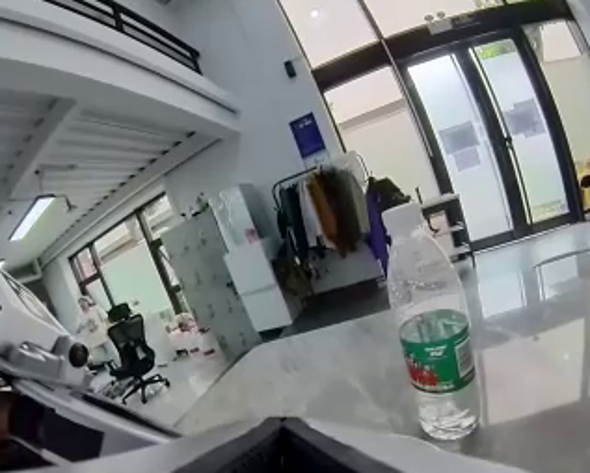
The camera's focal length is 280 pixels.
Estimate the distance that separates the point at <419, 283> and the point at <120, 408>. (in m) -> 0.24 m.
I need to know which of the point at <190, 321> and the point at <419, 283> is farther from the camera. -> The point at <190, 321>.
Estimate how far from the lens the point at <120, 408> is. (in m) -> 0.14 m.
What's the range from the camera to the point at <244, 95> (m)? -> 3.37 m.
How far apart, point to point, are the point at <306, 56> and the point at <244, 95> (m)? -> 0.90 m.
